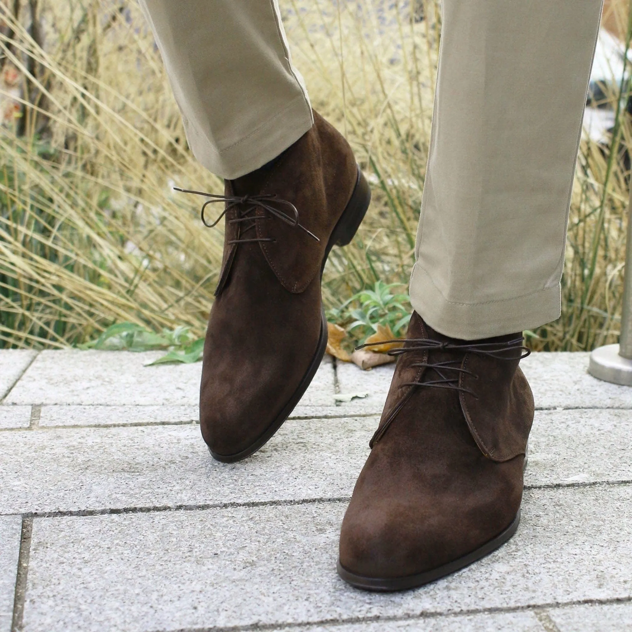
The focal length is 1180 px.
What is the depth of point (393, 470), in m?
0.76
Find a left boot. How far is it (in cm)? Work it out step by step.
Pixel: (440, 462)
Opposite edges: (389, 589), (493, 337)
Size in pixels = sqrt((493 - 389)^2 + (589 - 337)^2) = 273 px
True size ≈ 17.9 cm
Depth = focal length * true size / size in pixels = 1180 * 17.9 / 273 = 77.4 cm
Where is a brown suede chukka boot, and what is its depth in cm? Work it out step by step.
Pixel: (275, 287)
Opposite edges: (227, 461), (321, 117)
Size in pixels = sqrt((321 - 227)^2 + (461 - 117)^2) = 357 px
True size ≈ 27.3 cm
Depth = focal length * true size / size in pixels = 1180 * 27.3 / 357 = 90.2 cm
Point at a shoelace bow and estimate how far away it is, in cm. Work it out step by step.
Pixel: (456, 362)
Opposite edges: (356, 347), (529, 354)
Size in pixels = sqrt((529 - 356)^2 + (354 - 347)^2) = 173 px
True size ≈ 11.5 cm
Depth = focal length * true size / size in pixels = 1180 * 11.5 / 173 = 78.4 cm
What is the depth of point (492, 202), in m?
0.73
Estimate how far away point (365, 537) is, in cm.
72.6
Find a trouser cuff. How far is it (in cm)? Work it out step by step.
Pixel: (481, 312)
Opposite edges: (412, 306), (559, 314)
Size in pixels = sqrt((559 - 412)^2 + (314 - 306)^2) = 147 px
True size ≈ 9.5 cm
Depth = focal length * true size / size in pixels = 1180 * 9.5 / 147 = 76.3 cm
